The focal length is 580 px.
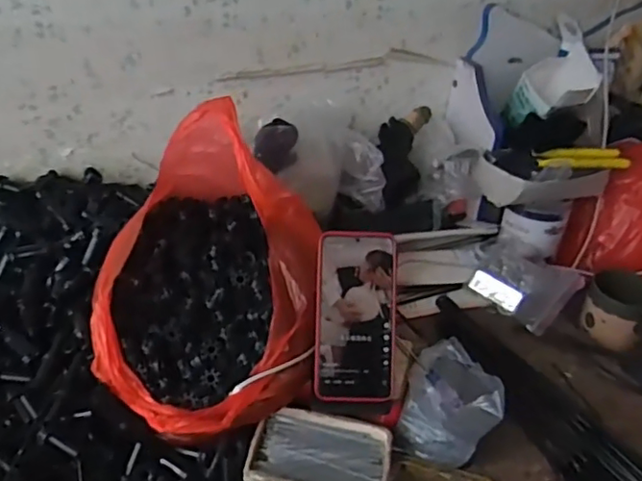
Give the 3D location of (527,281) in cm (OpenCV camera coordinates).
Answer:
(27.7, 5.5, 78.5)

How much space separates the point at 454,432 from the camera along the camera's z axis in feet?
1.89

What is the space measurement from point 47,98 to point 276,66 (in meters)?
0.30

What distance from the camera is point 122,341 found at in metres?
0.55

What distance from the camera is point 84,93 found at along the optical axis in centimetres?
74.2

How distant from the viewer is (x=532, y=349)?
2.368 ft

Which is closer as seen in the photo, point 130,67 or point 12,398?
point 12,398

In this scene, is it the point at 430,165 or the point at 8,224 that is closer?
the point at 8,224

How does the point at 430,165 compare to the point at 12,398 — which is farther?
the point at 430,165

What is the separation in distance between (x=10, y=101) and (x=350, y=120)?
0.47 m

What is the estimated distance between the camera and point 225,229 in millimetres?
633

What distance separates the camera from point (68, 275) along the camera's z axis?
2.126 ft

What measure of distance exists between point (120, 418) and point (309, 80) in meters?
0.54

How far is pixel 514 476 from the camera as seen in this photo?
22.90 inches

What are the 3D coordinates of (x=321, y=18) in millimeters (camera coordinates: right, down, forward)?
(1, -307, 808)

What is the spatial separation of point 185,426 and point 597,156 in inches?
26.76

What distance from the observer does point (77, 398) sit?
1.709ft

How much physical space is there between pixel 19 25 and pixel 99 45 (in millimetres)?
88

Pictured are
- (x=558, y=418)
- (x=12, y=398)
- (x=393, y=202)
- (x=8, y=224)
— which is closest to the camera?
(x=12, y=398)

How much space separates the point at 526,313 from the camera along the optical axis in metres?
0.77

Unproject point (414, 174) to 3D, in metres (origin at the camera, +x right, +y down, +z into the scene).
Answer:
(0.131, -0.092, 0.816)

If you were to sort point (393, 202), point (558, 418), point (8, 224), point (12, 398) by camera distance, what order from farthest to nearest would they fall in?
point (393, 202)
point (8, 224)
point (558, 418)
point (12, 398)

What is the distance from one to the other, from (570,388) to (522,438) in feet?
0.35
